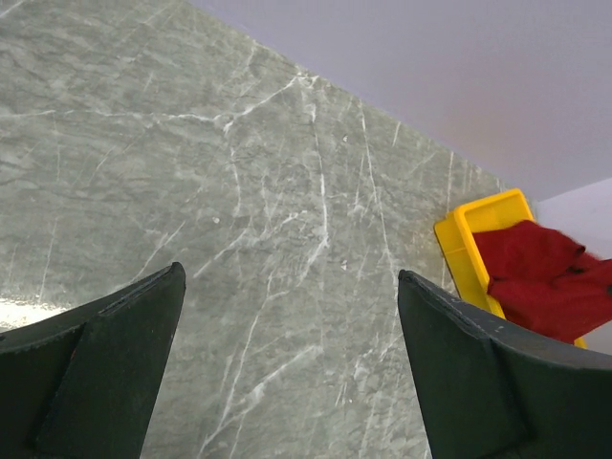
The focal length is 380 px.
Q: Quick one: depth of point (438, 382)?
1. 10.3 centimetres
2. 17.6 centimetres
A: 1.
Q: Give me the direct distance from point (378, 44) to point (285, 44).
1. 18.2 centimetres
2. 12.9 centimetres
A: 2.
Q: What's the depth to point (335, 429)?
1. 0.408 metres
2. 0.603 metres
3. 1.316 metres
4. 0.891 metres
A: 1.
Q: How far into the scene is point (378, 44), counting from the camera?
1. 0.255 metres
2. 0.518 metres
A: 2.
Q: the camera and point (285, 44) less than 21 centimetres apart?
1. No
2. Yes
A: 1.
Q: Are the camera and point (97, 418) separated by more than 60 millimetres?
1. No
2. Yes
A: 2.
